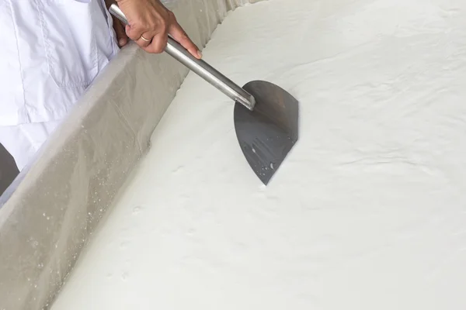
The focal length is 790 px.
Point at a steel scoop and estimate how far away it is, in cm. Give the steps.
Location: (251, 111)
Opposite edges: (113, 4), (290, 149)
Span in pixels = √((290 - 113)² + (149 - 4)²) = 229 px
Actual span ≈ 40.4 cm
Depth = focal length · actual span / span in pixels = 790 · 40.4 / 229 = 139.4 cm
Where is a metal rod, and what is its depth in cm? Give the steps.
Location: (199, 67)
Opposite edges: (111, 7), (254, 105)
Span in pixels = √((254 - 111)² + (105 - 7)²) = 173 px
Actual span ≈ 29.7 cm
Depth = focal length · actual span / span in pixels = 790 · 29.7 / 173 = 135.6 cm
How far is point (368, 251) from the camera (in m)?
1.187
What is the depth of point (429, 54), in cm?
151.5
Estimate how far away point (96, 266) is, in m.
1.281
